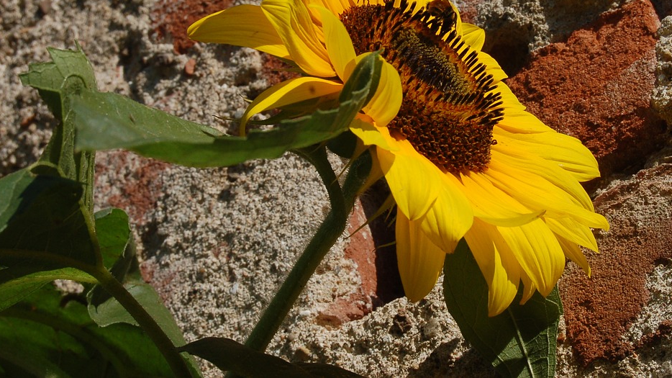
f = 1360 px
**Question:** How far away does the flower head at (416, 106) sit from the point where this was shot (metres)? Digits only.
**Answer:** 0.44

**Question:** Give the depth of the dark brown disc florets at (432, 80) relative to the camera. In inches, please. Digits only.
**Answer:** 18

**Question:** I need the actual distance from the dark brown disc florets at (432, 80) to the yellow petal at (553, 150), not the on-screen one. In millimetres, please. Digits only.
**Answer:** 49

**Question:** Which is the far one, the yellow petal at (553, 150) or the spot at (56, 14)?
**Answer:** spot at (56, 14)

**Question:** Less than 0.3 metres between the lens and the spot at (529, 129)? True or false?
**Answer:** false

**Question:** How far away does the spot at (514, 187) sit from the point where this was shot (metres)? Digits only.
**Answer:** 0.44

